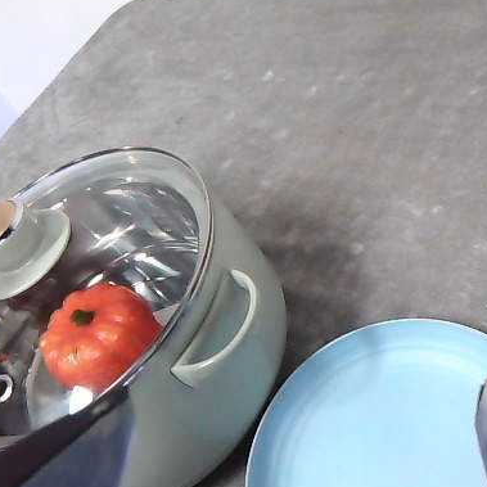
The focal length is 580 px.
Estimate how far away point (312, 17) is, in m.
0.724
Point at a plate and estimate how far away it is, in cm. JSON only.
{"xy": [398, 458], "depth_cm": 37.0}
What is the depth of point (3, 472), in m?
0.088
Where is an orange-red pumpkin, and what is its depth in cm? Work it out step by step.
Position in the image: (97, 337)
Edge pixels: (51, 375), (139, 295)
Span in pixels = √((139 - 51)² + (375 - 295)²) = 119 px
Actual span ≈ 7.9 cm
Depth = focal length × actual span / span in pixels = 580 × 7.9 / 119 = 38.5 cm
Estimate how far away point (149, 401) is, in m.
0.325
